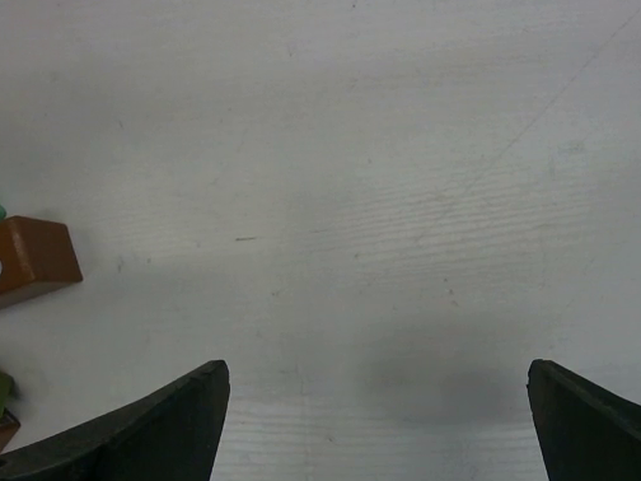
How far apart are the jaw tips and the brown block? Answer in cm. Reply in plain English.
Approximately 16.4 centimetres.
